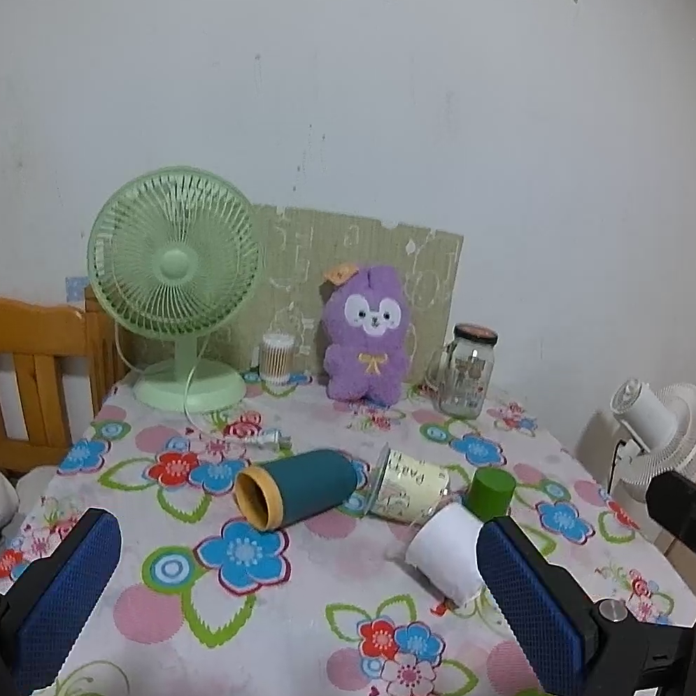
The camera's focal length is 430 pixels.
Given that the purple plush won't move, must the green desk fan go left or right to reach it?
Right

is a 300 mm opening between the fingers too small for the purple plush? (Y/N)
N

